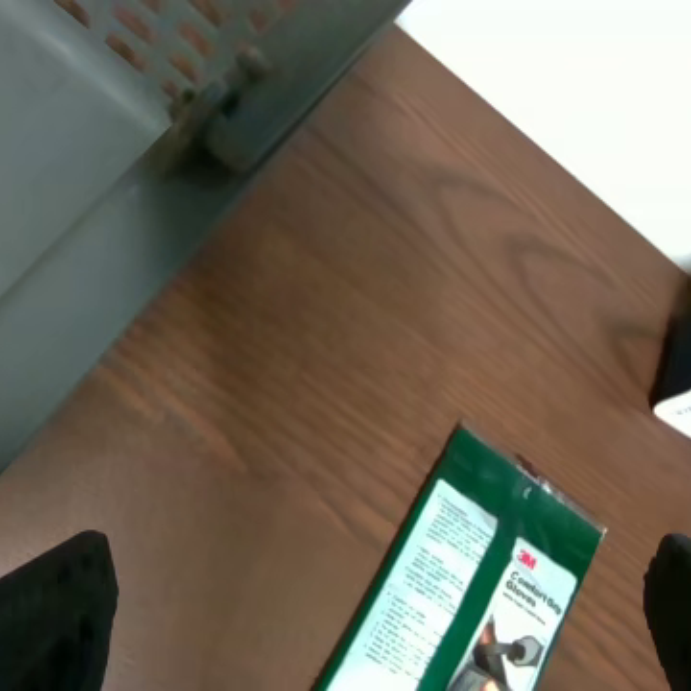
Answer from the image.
Estimate the left/right move needed to align the gripper with the green packet.
[A] left 5.6 centimeters
[B] right 5.6 centimeters

B

Find the distance between the green packet and the camera.
[A] 9.3 centimeters
[B] 24.7 centimeters
[C] 40.3 centimeters
[D] 15.2 centimeters

C

